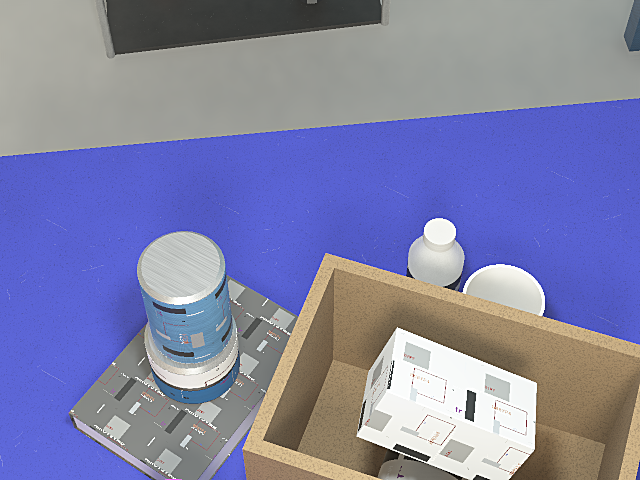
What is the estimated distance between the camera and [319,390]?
1131 millimetres

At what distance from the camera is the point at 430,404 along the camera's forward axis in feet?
2.94

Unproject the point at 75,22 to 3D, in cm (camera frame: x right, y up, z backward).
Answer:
(-53.8, 47.9, -255.2)

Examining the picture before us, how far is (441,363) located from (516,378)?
0.224ft

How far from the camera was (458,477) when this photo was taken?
1012 millimetres

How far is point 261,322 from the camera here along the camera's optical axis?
1.15 metres

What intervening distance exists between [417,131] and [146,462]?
19.80 inches

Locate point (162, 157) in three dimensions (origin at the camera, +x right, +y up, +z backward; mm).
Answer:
(-178, 93, -1311)

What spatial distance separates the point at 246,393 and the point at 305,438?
0.07 meters

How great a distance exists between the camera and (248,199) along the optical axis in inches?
50.26

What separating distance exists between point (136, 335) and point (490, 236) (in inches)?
15.42

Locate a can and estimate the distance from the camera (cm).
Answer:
(186, 296), 95.4 cm

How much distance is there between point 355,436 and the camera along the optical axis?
3.647 feet

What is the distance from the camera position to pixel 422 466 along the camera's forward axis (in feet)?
3.30

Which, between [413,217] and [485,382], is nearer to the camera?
[485,382]

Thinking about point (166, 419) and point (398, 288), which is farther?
point (166, 419)

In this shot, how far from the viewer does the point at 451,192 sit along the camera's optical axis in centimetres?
128.1
